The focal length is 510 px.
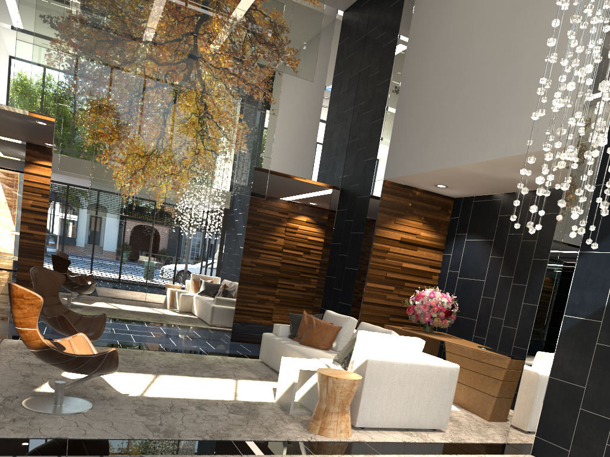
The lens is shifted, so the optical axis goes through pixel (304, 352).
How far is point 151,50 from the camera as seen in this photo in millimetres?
6319

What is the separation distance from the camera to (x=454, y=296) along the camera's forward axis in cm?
776

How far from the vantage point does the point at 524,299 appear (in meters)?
6.55

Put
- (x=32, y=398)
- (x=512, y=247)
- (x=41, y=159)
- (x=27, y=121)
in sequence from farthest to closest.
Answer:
(x=41, y=159)
(x=27, y=121)
(x=512, y=247)
(x=32, y=398)

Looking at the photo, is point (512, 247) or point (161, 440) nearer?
point (161, 440)

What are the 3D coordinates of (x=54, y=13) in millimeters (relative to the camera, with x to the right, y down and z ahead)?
(-2860, -3861, 5865)

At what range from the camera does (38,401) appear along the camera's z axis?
393cm

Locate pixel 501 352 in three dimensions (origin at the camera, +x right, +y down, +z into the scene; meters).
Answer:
(2.29, 0.01, 6.00)

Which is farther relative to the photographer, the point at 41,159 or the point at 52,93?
the point at 41,159

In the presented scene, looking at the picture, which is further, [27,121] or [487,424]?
[27,121]

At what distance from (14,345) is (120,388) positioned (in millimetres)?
1876

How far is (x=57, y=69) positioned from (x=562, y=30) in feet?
17.8

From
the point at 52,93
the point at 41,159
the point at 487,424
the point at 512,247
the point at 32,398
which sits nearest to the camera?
the point at 32,398

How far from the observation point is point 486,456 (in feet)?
14.5

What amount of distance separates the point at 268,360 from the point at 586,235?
386 centimetres

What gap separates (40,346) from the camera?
362 cm

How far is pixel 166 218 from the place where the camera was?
679 cm

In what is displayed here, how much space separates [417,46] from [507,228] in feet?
9.01

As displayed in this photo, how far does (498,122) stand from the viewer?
214 inches

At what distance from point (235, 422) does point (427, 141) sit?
4.52m

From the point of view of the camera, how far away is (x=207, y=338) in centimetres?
828

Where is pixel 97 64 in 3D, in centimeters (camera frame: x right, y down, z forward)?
(-247, -343, 613)

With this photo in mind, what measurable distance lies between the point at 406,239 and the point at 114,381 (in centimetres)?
483
